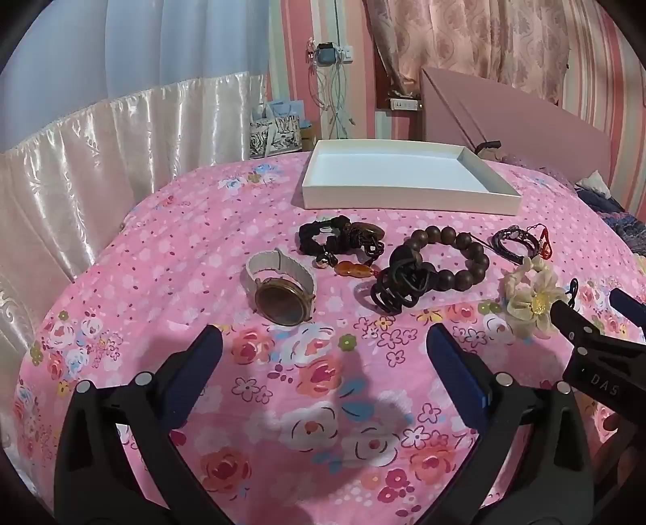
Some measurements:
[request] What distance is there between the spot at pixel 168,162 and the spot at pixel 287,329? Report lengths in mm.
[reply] 556 mm
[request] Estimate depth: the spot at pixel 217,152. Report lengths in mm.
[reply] 682 mm
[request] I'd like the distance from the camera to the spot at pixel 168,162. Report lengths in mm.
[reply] 502 mm
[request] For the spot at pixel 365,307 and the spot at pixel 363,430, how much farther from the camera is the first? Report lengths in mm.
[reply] 77 mm
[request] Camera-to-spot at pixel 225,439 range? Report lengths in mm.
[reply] 122 mm
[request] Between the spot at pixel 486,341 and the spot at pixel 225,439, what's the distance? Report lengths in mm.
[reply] 203 mm
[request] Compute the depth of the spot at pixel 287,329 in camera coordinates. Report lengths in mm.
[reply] 191 mm
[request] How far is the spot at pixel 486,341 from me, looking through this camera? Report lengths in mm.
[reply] 159 mm
